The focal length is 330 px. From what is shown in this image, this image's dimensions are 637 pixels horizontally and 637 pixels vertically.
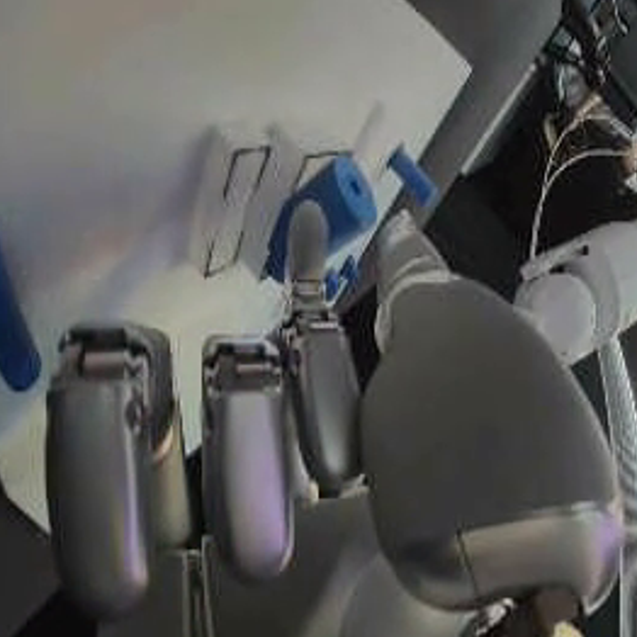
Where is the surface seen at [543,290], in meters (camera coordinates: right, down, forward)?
(0.240, -0.023, 0.296)

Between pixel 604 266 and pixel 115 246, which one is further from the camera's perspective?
pixel 604 266

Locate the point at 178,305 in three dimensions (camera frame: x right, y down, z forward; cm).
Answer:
(-7.1, -0.5, 15.9)

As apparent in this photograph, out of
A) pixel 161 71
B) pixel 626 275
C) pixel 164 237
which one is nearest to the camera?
pixel 161 71

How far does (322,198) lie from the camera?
13.6cm

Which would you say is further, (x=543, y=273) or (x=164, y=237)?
(x=543, y=273)

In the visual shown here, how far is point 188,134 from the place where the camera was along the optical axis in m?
0.100

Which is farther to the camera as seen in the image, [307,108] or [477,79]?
[477,79]

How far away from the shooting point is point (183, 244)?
0.134 meters

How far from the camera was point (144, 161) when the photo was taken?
0.093 m

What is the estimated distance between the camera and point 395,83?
0.176 m

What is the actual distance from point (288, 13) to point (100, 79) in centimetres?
6.3

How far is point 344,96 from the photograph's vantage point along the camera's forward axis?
15.0 cm

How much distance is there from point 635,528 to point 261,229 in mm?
2573

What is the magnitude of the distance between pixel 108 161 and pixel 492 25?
12.43 inches

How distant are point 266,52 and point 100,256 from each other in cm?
8.0

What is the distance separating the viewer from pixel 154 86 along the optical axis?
0.079m

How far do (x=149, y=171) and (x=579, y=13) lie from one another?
772mm

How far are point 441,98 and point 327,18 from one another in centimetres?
18.8

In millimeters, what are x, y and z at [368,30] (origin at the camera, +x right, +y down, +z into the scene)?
(20, -107, 127)

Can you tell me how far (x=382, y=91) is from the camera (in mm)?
172

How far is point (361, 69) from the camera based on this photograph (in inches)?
5.64

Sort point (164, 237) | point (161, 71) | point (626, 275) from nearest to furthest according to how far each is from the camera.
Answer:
point (161, 71), point (164, 237), point (626, 275)
